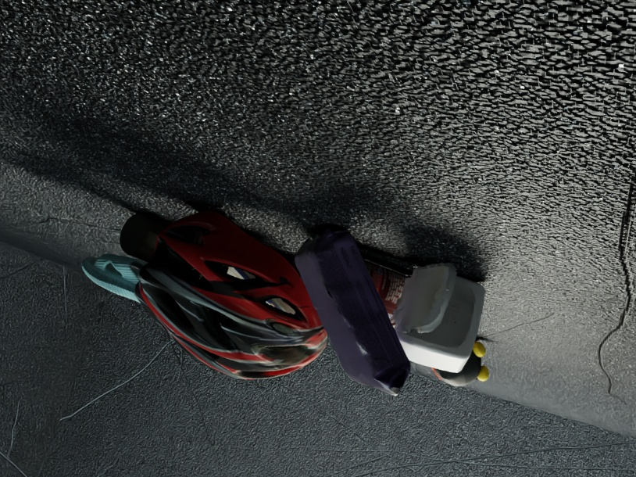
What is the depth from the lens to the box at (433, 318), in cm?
83.5
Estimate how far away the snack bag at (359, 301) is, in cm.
85.0
